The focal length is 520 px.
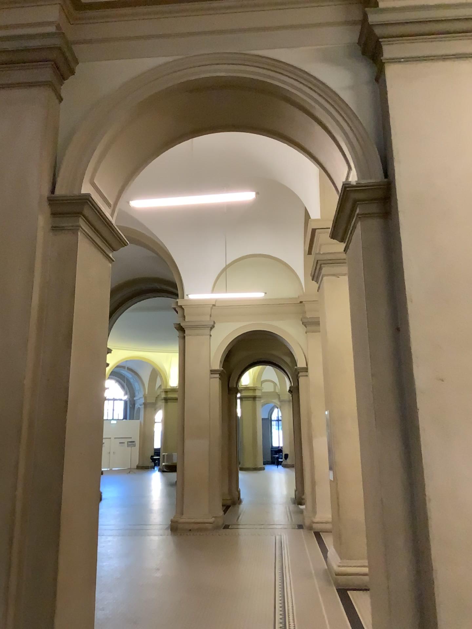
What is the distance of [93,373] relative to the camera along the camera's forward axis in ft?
11.4

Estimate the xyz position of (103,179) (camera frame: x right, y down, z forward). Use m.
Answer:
(-0.92, -0.90, 3.65)

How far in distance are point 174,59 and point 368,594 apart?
3624mm

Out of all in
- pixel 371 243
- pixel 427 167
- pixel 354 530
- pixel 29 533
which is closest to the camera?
pixel 29 533

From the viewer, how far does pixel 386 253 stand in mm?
3072

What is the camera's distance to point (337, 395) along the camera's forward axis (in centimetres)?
385

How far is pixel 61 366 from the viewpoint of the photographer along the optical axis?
121 inches

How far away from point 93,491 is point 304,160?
2.79 metres

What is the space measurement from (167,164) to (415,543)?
3195 millimetres

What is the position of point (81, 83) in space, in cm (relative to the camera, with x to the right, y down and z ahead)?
(-104, -152, 355)

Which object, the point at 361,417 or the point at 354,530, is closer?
the point at 361,417

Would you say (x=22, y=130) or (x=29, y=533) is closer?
(x=29, y=533)

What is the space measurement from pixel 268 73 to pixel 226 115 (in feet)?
1.67

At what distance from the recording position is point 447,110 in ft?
10.1

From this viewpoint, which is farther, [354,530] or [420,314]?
[354,530]

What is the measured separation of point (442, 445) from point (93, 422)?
2.11m

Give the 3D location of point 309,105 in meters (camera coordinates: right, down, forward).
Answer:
(0.48, -1.31, 3.39)

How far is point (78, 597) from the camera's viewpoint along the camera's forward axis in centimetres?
311

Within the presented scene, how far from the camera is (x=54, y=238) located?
323 centimetres

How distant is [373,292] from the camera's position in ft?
10.3

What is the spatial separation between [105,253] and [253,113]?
145cm

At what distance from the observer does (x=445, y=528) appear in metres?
2.52

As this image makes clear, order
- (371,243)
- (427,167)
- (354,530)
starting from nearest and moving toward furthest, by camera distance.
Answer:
(427,167)
(371,243)
(354,530)
